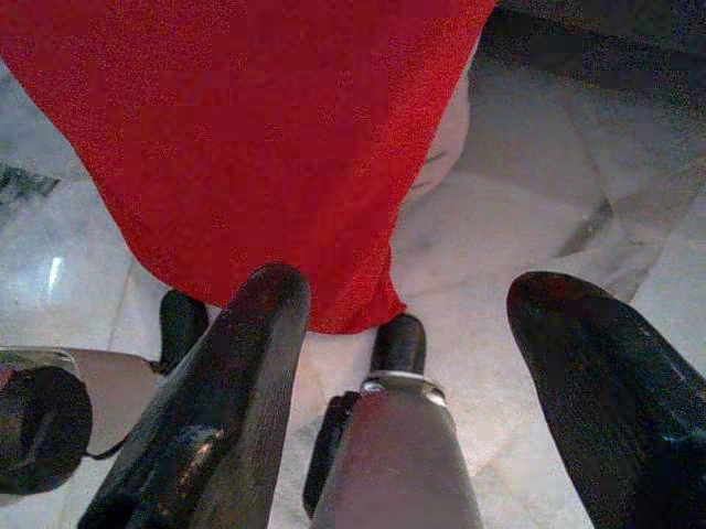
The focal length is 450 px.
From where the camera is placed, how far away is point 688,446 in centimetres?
5.3

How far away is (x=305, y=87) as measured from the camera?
23.6 centimetres

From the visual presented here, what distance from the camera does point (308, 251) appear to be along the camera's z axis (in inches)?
15.23

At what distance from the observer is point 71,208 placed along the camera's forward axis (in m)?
0.666

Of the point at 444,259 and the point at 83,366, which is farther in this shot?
the point at 444,259

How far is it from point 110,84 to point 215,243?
168 millimetres

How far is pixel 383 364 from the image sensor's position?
1.879ft

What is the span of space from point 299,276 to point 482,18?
18.4cm

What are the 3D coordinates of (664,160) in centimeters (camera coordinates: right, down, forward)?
(42.8, -13.0, 59.4)

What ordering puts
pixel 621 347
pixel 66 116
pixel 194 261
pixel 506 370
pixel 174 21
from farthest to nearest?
pixel 506 370 > pixel 194 261 > pixel 66 116 > pixel 174 21 > pixel 621 347

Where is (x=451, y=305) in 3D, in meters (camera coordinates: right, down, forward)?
(0.138, 0.069, 0.603)

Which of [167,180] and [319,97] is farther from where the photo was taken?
[167,180]

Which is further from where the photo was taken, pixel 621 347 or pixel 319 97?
pixel 319 97

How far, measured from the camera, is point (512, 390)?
58.9 centimetres

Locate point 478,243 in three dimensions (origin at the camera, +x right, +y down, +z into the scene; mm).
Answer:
(174, -18, 605)

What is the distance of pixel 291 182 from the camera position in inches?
12.16

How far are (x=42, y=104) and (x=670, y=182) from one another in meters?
0.717

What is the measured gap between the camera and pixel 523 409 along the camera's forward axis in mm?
585

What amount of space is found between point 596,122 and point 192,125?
21.81 inches

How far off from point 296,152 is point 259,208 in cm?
8.2

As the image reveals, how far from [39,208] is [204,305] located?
31.5 centimetres

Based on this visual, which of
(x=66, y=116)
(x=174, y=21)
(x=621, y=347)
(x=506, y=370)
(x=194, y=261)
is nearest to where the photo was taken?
(x=621, y=347)

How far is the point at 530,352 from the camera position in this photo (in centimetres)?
9.4
